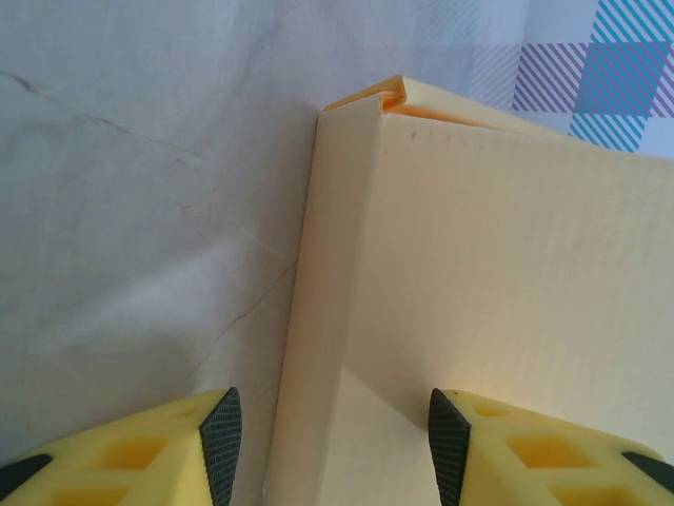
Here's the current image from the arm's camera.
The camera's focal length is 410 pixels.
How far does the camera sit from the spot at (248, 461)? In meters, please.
0.124 meters

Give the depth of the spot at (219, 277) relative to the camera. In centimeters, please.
9.6 centimeters

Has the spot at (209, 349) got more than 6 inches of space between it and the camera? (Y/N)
N

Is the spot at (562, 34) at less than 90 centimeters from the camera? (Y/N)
Y

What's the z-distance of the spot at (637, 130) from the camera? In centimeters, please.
54.8 centimeters

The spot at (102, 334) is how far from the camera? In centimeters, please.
7.2 centimeters

